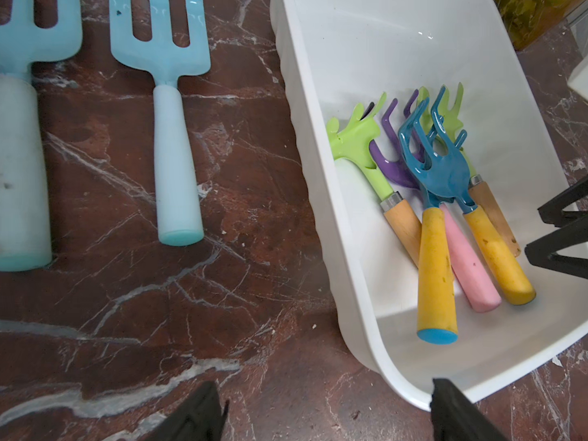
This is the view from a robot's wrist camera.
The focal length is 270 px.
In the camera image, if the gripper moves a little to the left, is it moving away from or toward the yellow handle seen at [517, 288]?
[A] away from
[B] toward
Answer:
A
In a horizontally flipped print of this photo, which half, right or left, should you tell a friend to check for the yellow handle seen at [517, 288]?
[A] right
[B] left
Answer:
B
